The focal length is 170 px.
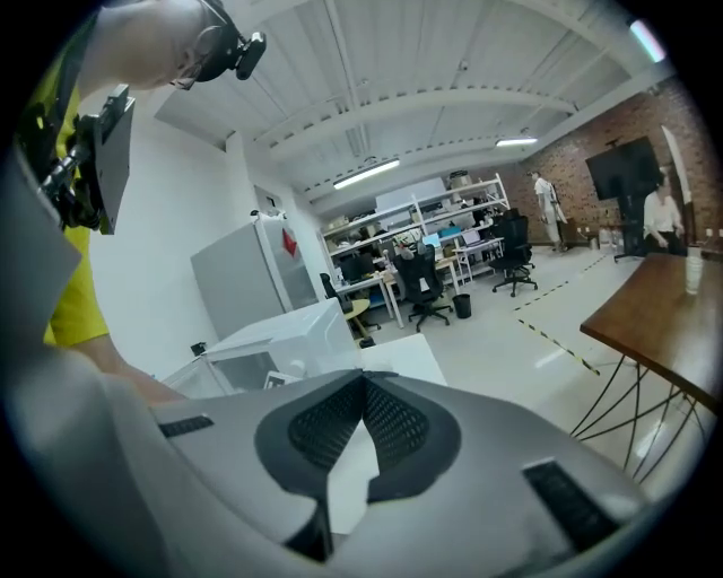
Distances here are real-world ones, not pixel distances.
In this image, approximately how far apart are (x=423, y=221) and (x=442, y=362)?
97.94 inches

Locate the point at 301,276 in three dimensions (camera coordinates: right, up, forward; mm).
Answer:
(-396, 70, 1055)

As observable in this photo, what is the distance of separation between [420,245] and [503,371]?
1.44m

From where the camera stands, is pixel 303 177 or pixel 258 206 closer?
pixel 258 206

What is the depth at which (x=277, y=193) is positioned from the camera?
1.75 m

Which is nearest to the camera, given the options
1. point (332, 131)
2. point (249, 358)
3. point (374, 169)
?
point (249, 358)

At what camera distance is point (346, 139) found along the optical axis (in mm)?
2074

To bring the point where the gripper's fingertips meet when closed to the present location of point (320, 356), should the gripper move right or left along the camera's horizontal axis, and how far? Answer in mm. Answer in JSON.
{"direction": "left", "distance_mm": 85}

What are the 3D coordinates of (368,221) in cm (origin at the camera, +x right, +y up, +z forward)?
(12.3, 133.7, 336.2)

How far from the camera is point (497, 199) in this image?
2840 mm

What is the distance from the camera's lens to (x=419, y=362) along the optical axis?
48.7 centimetres

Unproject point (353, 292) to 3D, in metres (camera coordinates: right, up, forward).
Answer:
(-0.186, -0.114, 3.213)

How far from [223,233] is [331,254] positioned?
7.612 ft

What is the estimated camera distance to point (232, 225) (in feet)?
4.11

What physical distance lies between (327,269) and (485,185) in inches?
147.79

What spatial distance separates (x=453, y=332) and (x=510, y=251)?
1748mm

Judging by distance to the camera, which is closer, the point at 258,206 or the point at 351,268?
the point at 258,206

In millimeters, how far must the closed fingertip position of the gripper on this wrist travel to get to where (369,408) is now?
28

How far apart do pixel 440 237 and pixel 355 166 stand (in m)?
2.18

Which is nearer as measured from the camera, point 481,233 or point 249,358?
point 249,358

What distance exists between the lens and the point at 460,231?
2.96m

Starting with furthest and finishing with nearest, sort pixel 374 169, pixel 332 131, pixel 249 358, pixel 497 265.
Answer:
pixel 374 169
pixel 497 265
pixel 332 131
pixel 249 358

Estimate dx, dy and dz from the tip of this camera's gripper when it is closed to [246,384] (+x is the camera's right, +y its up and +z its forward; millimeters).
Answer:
(-424, -310, 405)

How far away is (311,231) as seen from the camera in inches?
119.76

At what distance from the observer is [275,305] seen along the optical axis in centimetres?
79.9

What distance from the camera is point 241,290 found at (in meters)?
0.78

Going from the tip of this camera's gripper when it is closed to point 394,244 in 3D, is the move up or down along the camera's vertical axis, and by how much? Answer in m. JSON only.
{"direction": "up", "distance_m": 0.558}
